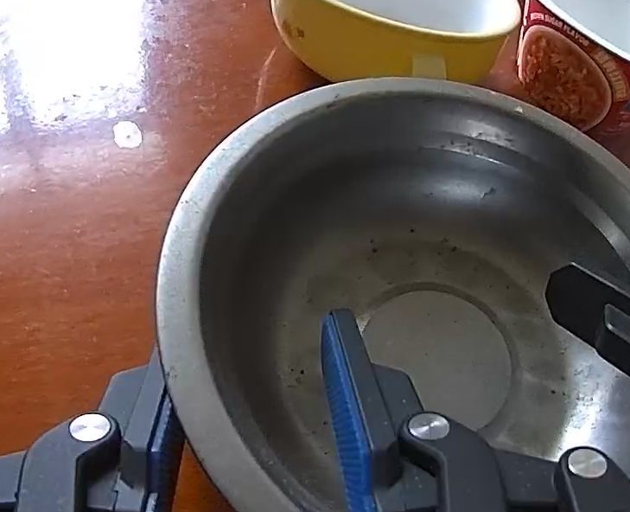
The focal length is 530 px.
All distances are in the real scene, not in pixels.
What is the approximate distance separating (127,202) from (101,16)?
4.93 inches

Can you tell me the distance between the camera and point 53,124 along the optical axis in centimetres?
17.9

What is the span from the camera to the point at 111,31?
0.22 meters

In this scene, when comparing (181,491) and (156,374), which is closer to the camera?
(156,374)

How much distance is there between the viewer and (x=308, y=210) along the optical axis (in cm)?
15.2

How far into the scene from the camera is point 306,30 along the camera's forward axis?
19.0 centimetres

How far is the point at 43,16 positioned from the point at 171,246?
0.628ft

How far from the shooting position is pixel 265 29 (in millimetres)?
239

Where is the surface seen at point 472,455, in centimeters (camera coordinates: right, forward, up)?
(2.5, 7.8, -3.2)

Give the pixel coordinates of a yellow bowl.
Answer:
(391,9)

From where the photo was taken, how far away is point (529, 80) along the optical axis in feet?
0.80

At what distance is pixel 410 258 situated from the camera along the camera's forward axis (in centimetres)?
16.7

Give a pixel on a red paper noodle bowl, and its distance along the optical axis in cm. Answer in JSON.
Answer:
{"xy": [603, 52], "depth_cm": 19.4}

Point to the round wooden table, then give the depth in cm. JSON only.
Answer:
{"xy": [27, 121], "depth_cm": 17.8}

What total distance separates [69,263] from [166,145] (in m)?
0.06

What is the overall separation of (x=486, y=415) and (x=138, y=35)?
212mm

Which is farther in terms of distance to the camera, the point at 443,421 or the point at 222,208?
the point at 222,208

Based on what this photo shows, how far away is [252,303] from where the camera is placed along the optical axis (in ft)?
0.45

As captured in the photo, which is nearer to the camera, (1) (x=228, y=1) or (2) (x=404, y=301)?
(2) (x=404, y=301)

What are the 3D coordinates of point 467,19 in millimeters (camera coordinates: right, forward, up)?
(76, 230, 111)
